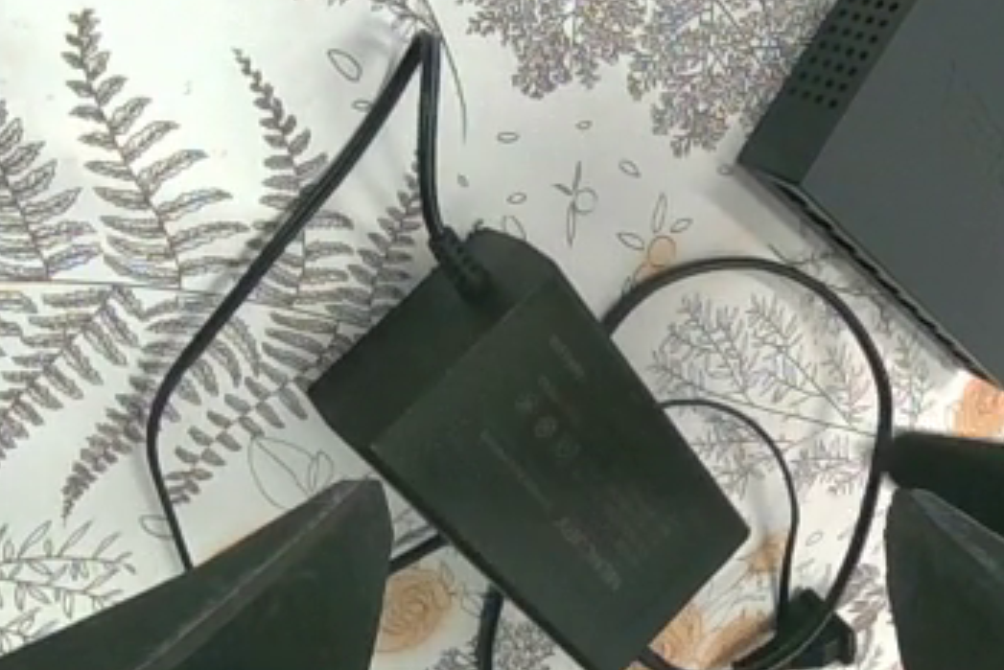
* **the switch z distance from camera:** 317 millimetres
* **the black power adapter width (real):** 56 millimetres
